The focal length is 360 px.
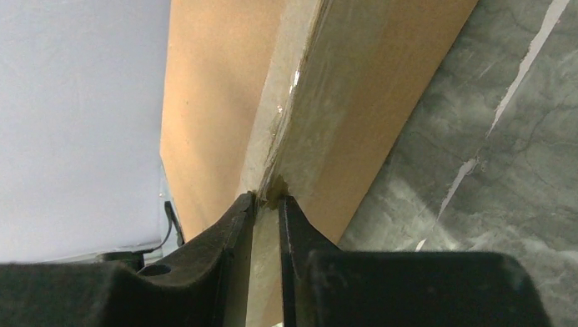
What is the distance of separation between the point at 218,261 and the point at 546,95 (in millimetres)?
104

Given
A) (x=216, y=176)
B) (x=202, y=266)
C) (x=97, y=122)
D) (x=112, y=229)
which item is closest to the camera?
(x=202, y=266)

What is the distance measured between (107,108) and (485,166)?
0.604 metres

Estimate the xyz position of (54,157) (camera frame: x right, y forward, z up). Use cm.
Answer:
(-39.8, 60.1, 1.1)

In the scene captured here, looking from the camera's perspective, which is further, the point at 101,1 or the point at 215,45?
the point at 101,1

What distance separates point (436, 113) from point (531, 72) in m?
0.036

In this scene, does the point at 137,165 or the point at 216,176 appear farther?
the point at 137,165

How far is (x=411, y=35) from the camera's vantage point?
4.78 inches

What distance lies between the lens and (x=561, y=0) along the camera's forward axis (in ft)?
0.330

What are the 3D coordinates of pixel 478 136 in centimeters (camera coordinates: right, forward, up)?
(6.6, 12.6, 0.9)

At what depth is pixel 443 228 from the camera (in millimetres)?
143

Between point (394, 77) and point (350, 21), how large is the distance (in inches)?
1.36

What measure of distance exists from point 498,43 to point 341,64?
52mm

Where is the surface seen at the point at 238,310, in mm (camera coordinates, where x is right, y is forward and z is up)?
(-14, 98, -40)

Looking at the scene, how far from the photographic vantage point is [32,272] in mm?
33

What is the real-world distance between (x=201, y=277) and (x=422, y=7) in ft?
0.344

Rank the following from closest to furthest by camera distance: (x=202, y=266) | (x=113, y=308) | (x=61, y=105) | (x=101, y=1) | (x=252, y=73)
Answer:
(x=113, y=308) → (x=202, y=266) → (x=252, y=73) → (x=101, y=1) → (x=61, y=105)

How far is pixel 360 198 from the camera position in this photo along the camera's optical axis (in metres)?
0.182

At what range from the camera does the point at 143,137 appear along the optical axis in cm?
65.3

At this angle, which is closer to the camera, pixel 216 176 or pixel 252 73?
pixel 252 73

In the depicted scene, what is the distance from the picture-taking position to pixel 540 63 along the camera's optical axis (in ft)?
0.350

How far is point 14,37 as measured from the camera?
0.478 m

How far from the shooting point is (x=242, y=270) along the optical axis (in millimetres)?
103
